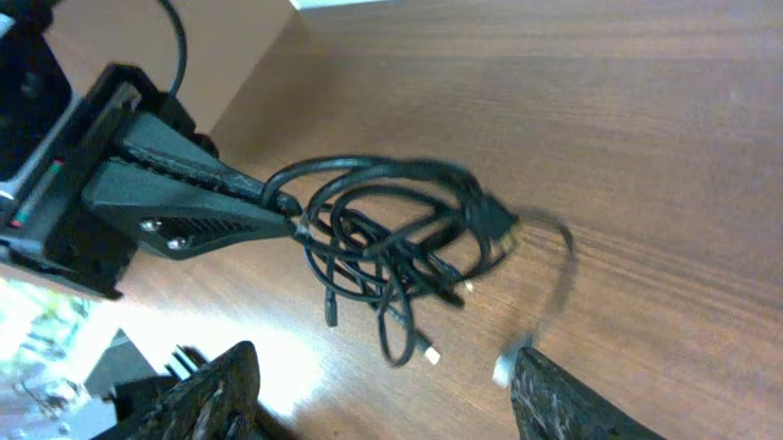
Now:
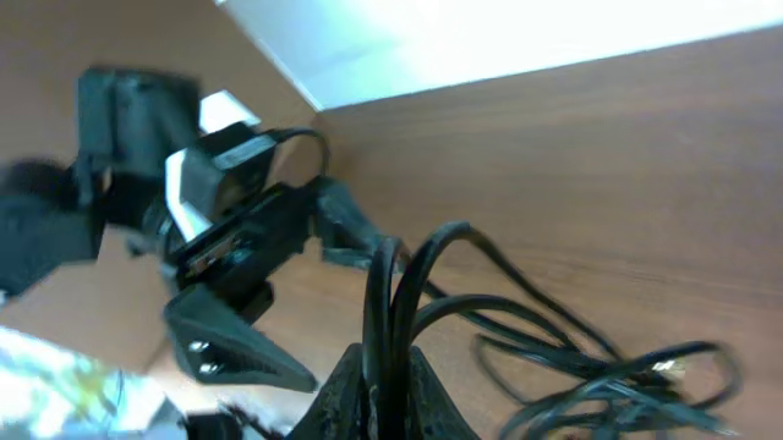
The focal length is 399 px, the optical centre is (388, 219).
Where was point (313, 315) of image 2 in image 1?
[279, 258]
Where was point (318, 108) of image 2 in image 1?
[297, 5]
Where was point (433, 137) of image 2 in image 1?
[428, 58]
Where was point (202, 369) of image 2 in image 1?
moved
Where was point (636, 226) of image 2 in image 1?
[659, 199]
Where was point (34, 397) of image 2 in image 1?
[0, 298]
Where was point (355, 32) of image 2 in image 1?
out of view
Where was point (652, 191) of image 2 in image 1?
[684, 157]
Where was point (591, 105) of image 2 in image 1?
[624, 37]
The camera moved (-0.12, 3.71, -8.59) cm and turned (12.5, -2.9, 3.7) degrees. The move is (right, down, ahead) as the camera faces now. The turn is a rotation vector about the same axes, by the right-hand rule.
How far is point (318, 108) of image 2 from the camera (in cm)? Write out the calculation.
In image 1: (297, 5)
Lens distortion: small
Without the rotation = (297, 5) rotated by (-12.5, 2.9, -3.7) degrees = (315, 113)
Parallax in y = 113 - 108 = 5 px, too small to triangulate
Estimated depth ≈ 116.7 cm
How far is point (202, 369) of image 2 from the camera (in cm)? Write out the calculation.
In image 1: it moved, so can't triangulate
Estimated depth ≈ 21.0 cm
